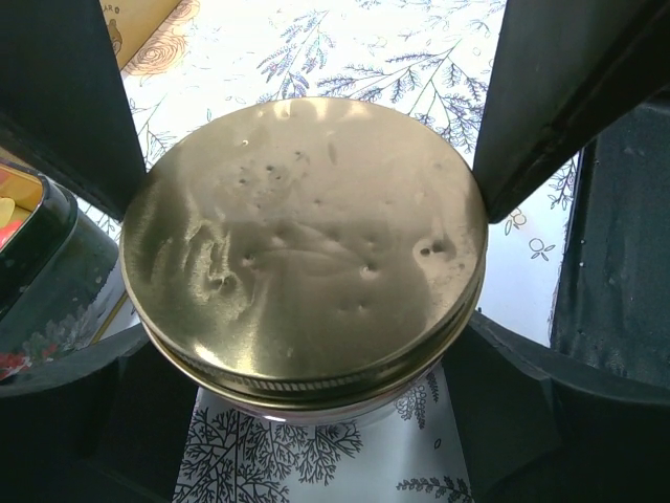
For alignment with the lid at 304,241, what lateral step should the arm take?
Maybe 0.3 centimetres left.
